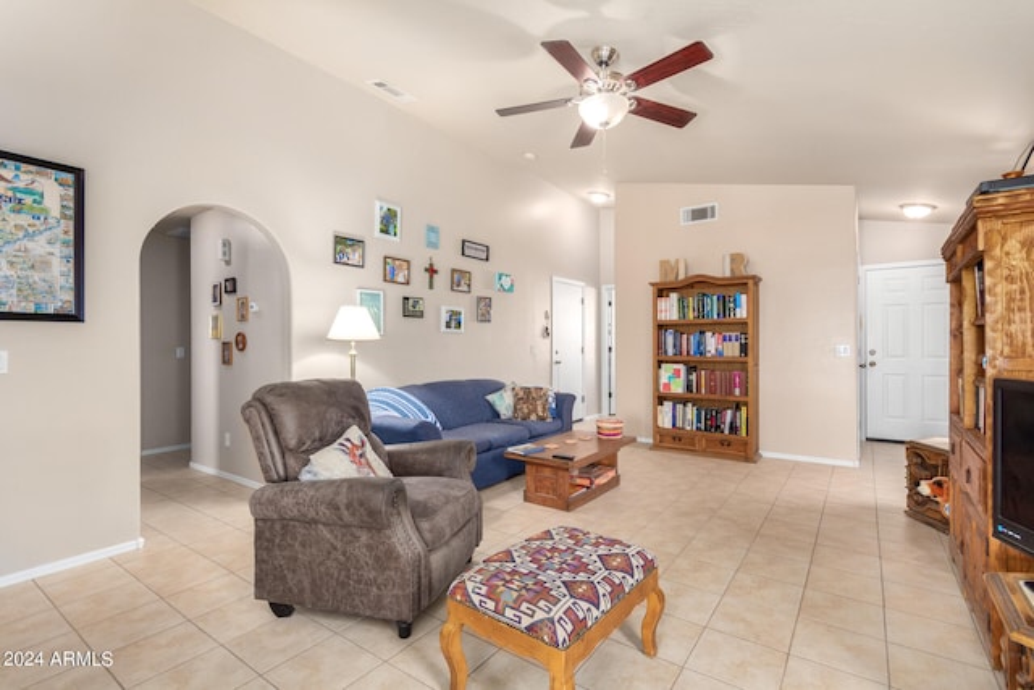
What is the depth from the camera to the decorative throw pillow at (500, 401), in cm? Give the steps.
Edge pixels: (505, 384), (505, 419)
Real span across the view ≈ 32.8 cm
Apparent span = 419 − 384 = 35 px
Focal length ≈ 530 px
Depth = focal length × real span / apparent span = 530 × 32.8 / 35 = 496.7 cm
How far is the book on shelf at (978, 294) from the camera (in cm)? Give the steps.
Edge pixels: (978, 262), (980, 318)
Real span across the view ≈ 24.2 cm
Apparent span = √((980 − 978)² + (318 − 262)²) = 56 px
Depth = focal length × real span / apparent span = 530 × 24.2 / 56 = 229.0 cm
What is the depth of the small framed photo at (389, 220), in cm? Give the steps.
Edge pixels: (388, 202), (388, 239)
Real span across the view ≈ 32.3 cm
Apparent span = 239 − 202 = 37 px
Depth = focal length × real span / apparent span = 530 × 32.3 / 37 = 462.7 cm
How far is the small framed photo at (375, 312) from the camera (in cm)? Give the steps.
Edge pixels: (380, 290), (380, 334)
Real span across the view ≈ 37.7 cm
Apparent span = 334 − 290 = 44 px
Depth = focal length × real span / apparent span = 530 × 37.7 / 44 = 454.1 cm
